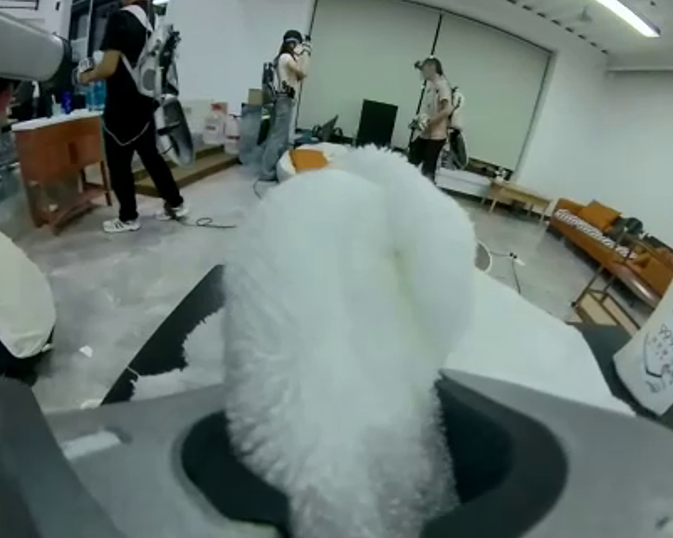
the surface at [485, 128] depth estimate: 3.03 meters
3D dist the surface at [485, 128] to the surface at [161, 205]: 4.18 meters
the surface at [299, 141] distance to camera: 3.16 meters
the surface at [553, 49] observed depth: 1.98 meters
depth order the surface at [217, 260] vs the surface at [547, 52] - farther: The surface at [547, 52]
